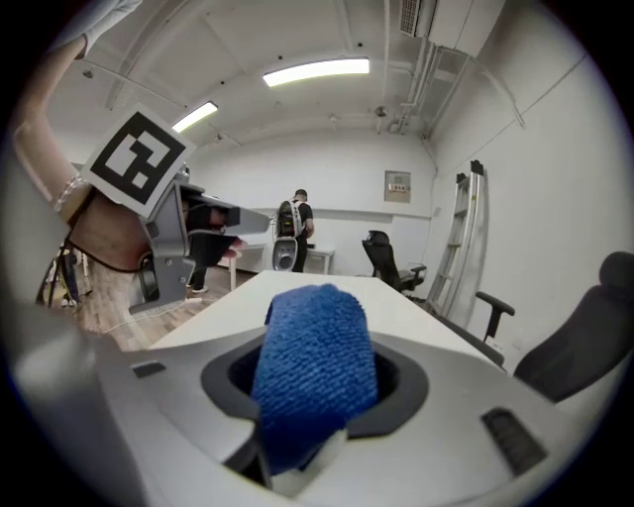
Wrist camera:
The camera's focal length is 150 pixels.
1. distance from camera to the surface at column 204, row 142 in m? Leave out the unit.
2.80
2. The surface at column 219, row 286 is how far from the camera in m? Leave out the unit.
2.34
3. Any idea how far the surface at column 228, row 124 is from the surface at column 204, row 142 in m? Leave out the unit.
1.10
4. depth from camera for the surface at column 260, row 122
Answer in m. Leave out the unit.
2.40
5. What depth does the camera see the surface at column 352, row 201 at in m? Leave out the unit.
2.61
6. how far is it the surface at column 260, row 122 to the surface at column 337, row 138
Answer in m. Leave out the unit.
1.65
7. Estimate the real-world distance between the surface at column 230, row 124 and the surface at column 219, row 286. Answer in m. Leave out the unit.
3.41
